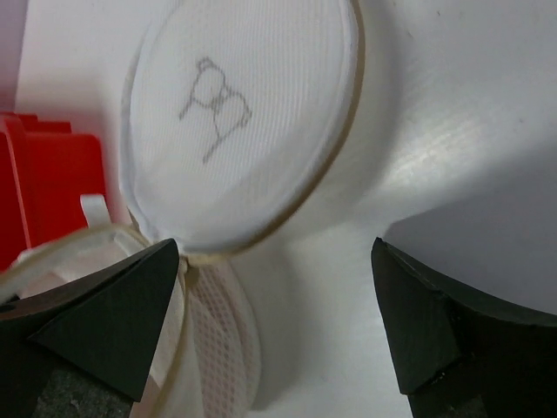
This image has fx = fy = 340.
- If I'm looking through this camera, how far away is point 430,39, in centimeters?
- Approximately 12.2 centimeters
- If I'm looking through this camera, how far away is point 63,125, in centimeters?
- Approximately 38.3 centimeters
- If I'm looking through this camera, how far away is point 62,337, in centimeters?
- Approximately 7.4 centimeters
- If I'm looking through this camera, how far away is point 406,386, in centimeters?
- Approximately 10.9 centimeters
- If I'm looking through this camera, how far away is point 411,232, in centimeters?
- Approximately 14.0 centimeters
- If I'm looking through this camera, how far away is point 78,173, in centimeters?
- Approximately 34.3 centimeters
